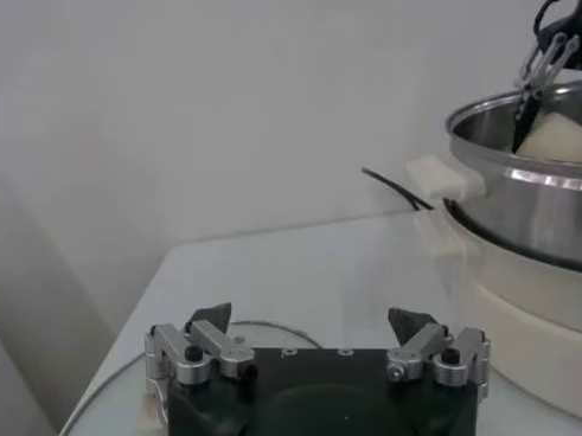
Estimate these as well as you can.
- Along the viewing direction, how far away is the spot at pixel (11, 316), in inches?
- 31.4 inches
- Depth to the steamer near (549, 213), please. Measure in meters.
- 0.271 meters
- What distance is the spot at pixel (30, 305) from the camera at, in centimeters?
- 78.4 centimeters
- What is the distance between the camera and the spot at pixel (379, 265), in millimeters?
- 564 millimeters
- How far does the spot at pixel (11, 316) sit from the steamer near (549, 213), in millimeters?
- 947 millimeters
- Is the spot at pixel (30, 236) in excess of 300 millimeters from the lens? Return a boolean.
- true
